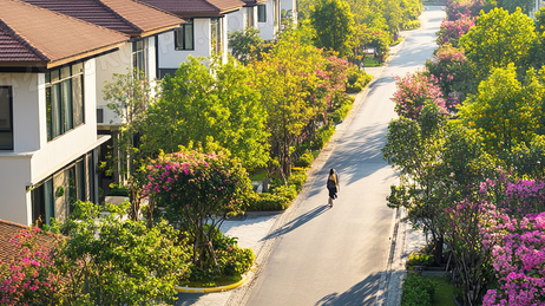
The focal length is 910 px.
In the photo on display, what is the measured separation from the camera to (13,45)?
87.4 feet

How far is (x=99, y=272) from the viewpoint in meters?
17.7

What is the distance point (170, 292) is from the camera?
18.4 m

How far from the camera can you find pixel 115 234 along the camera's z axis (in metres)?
17.7

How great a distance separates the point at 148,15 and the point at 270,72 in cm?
639

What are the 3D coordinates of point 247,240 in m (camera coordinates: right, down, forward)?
(-0.97, 3.37, 35.33)

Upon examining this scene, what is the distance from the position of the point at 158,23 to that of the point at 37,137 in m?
14.3

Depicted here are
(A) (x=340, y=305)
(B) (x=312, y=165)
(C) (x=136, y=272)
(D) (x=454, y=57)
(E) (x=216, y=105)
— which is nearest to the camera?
(C) (x=136, y=272)

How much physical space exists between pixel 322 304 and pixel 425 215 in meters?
4.27

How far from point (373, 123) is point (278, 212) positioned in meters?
22.5

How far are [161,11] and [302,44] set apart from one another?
17.0 metres

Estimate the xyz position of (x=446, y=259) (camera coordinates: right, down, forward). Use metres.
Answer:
(6.06, 3.70, 31.50)

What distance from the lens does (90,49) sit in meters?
29.8

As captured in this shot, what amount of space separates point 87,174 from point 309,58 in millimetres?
20734

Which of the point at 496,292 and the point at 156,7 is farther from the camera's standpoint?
the point at 156,7

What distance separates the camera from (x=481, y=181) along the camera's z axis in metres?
25.6

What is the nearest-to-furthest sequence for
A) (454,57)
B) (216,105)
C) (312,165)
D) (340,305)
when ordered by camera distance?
(340,305)
(216,105)
(312,165)
(454,57)

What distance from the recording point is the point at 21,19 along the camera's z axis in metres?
29.5

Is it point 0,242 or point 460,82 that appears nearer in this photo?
point 0,242

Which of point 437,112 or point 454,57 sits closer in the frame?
point 437,112

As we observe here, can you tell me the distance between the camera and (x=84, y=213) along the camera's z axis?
61.6 feet

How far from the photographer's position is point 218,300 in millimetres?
28721

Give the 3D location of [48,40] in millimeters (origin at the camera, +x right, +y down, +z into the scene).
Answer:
(-6759, -3396, 28230)
